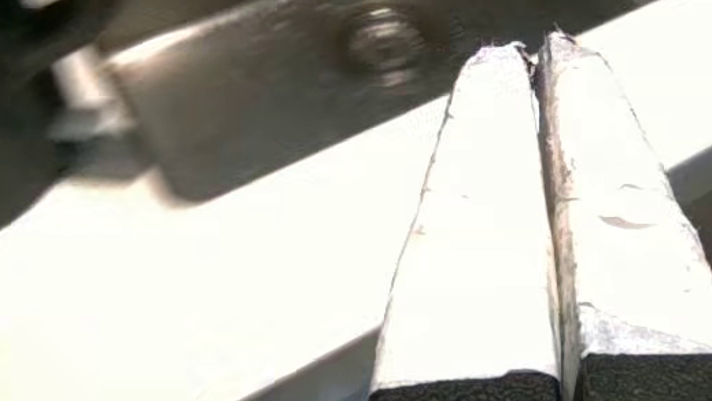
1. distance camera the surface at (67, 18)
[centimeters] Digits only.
34.9
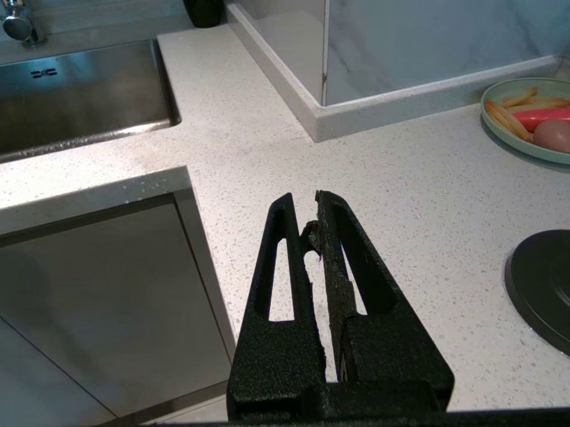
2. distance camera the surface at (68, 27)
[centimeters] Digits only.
83.7
